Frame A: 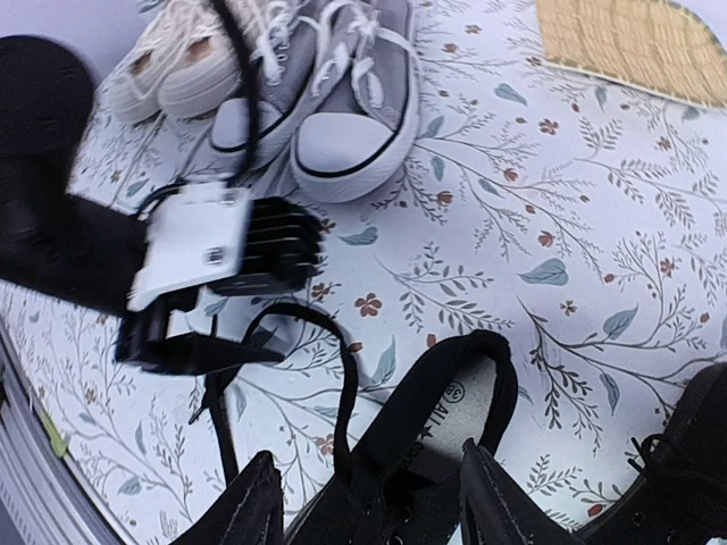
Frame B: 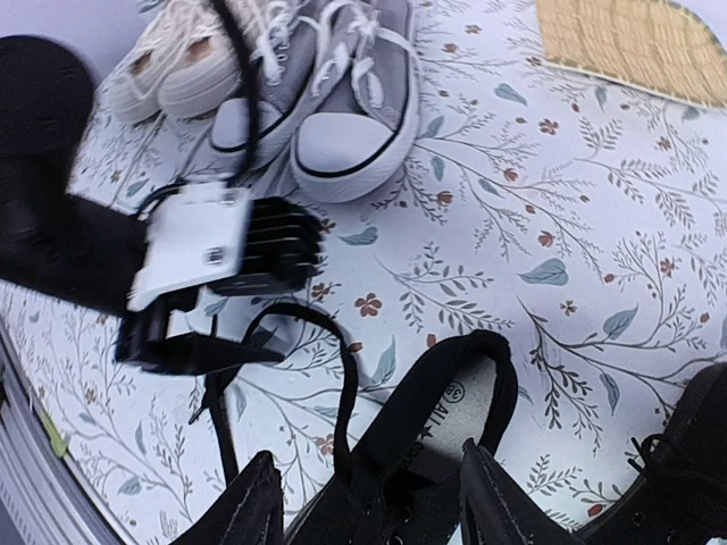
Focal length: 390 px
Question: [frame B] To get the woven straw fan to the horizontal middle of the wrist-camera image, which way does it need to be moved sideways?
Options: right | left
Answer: left

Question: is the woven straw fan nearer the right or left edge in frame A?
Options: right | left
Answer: right

